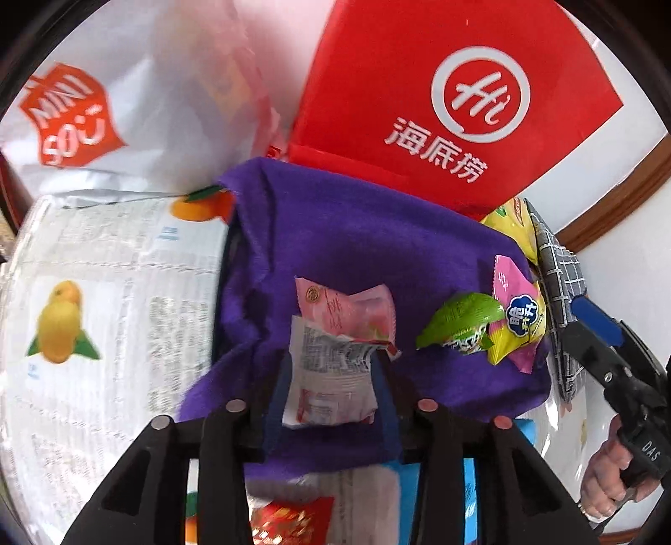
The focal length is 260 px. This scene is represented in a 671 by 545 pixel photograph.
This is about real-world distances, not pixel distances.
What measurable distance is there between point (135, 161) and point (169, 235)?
6.5 centimetres

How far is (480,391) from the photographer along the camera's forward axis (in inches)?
8.05

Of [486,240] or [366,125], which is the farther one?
[486,240]

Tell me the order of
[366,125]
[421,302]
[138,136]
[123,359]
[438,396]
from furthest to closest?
[421,302] > [438,396] > [366,125] > [123,359] > [138,136]

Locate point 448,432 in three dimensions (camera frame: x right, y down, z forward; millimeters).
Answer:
(35, 42, 63)

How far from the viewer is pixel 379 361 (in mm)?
107

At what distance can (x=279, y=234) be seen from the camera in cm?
19.3

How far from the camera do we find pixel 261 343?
0.156 m

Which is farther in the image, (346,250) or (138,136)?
(346,250)

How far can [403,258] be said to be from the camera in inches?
9.02

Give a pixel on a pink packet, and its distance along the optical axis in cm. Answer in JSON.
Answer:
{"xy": [348, 306], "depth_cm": 15.7}

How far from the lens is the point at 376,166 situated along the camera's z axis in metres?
0.198

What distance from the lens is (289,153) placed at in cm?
18.7

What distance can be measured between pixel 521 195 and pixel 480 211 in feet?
0.824

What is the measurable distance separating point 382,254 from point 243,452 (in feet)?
0.630

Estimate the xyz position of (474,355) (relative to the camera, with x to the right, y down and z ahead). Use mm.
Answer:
(138, 62, 217)

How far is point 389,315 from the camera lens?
0.537 feet

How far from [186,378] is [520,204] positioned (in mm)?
471
